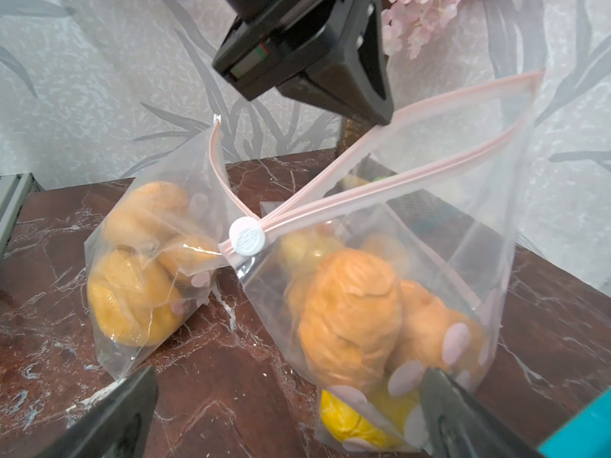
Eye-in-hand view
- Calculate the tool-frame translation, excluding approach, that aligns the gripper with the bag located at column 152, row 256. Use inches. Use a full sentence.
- In the gripper frame, pointing the fingers straight at the bag located at column 152, row 256 calls for a shift of 4.2 inches to the left and 1.1 inches down.
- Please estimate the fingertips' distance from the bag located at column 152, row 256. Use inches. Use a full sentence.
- The Euclidean distance from the gripper fingertips to the bag located at column 152, row 256 is 6.3 inches.
